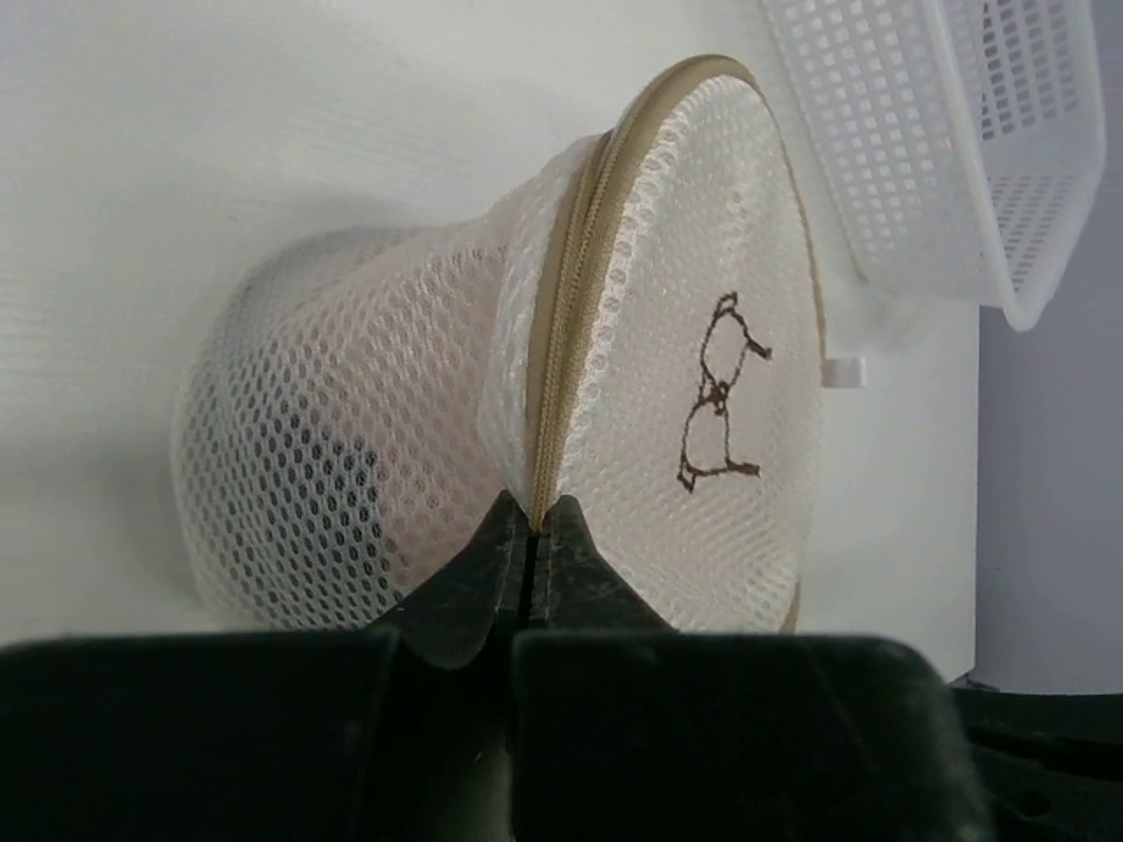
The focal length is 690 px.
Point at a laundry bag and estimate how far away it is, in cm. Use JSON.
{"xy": [383, 393], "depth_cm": 17.0}
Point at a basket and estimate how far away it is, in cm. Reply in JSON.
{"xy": [953, 113], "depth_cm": 35.7}
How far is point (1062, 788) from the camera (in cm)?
17.5
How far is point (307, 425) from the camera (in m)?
0.18
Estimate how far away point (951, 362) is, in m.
0.61
